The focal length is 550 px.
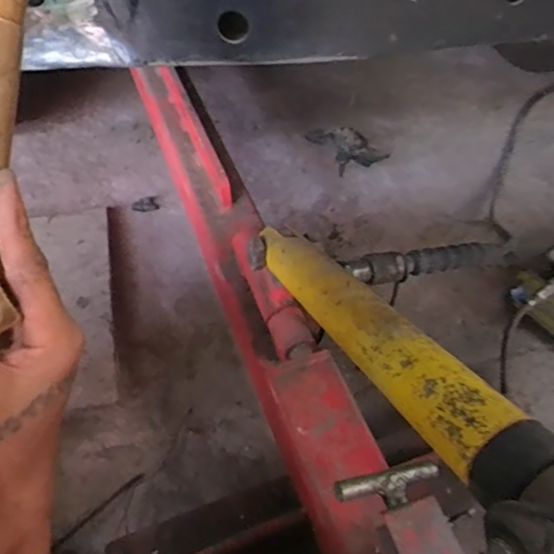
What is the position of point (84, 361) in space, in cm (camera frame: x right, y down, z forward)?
(-30.7, 13.5, 87.2)

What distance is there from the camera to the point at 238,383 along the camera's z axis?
87.6 centimetres

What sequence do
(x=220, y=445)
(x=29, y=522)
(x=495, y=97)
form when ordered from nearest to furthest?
1. (x=29, y=522)
2. (x=220, y=445)
3. (x=495, y=97)

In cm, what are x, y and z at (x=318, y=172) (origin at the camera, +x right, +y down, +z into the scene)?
(9.1, -23.2, 121.2)

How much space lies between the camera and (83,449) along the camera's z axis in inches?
32.30

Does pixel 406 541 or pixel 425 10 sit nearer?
pixel 425 10

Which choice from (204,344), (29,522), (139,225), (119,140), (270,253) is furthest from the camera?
(119,140)

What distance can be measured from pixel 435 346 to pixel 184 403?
1.815ft

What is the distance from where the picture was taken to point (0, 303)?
0.264m

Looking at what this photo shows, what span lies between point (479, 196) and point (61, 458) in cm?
94.4

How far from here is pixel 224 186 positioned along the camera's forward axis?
0.857 metres

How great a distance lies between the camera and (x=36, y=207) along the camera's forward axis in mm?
1144

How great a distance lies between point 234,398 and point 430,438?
54.9 centimetres

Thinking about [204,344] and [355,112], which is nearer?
[204,344]

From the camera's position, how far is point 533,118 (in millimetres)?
1350

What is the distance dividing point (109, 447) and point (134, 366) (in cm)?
13.8

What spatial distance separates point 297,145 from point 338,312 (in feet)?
2.781

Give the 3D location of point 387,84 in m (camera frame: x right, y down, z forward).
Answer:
(0.285, -0.498, 1.417)

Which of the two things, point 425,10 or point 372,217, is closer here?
point 425,10

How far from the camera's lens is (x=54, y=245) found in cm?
101.9

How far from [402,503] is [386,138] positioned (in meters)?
0.986

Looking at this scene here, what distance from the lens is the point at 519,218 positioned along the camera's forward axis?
1120 millimetres

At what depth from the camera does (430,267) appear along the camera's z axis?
0.608 meters
